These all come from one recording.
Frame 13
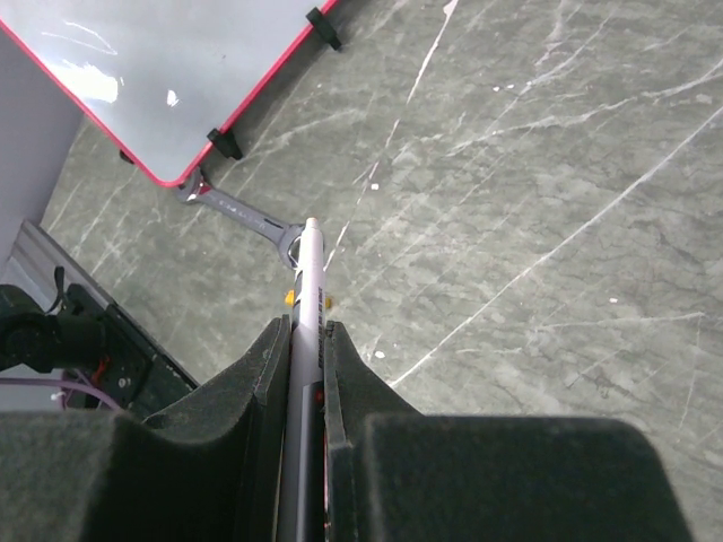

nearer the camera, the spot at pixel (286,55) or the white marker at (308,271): white marker at (308,271)
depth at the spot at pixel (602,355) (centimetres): 32
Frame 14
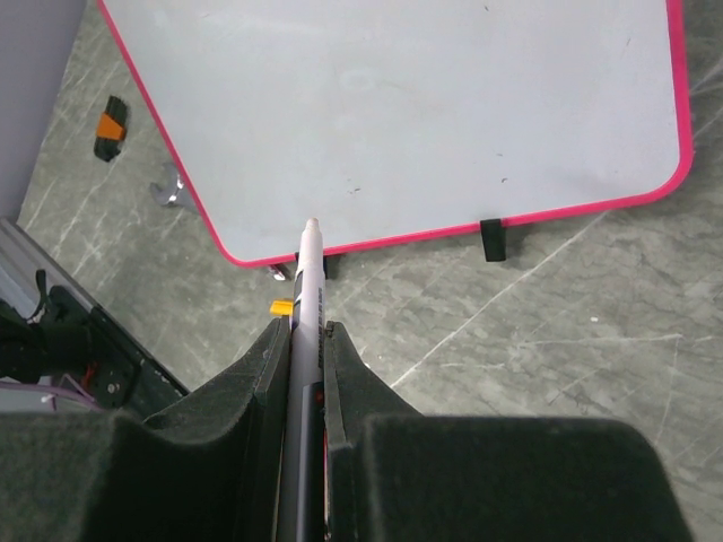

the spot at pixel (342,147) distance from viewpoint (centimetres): 34
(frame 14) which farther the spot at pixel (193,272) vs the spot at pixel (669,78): spot at pixel (193,272)
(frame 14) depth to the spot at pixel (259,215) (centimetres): 38
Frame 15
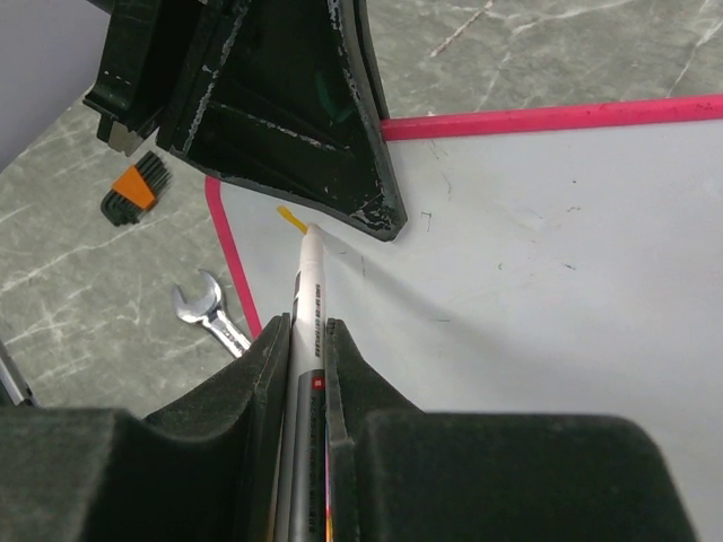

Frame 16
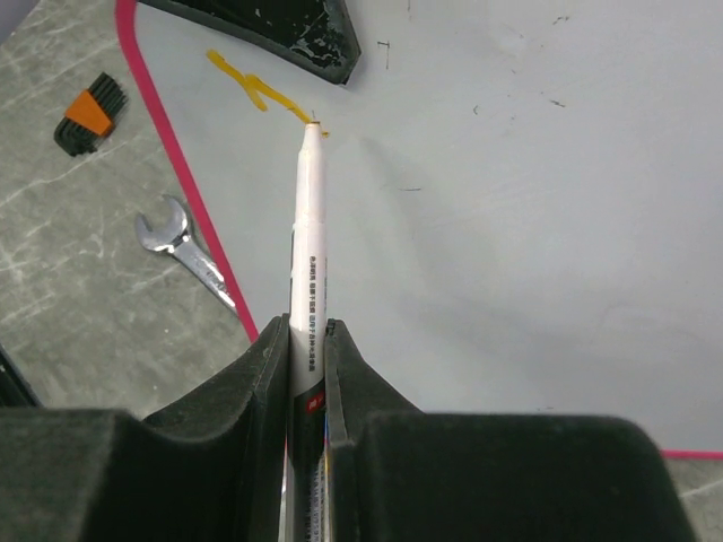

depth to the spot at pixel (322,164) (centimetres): 14
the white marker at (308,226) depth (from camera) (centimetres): 14
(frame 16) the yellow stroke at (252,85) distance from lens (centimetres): 17
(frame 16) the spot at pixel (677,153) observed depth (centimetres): 17
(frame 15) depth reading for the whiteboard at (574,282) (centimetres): 19
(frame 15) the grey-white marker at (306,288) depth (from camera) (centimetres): 14
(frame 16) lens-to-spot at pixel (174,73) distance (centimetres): 16
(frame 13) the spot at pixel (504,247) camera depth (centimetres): 37
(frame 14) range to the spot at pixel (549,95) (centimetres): 29
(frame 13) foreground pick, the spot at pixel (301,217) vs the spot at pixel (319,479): spot at pixel (319,479)
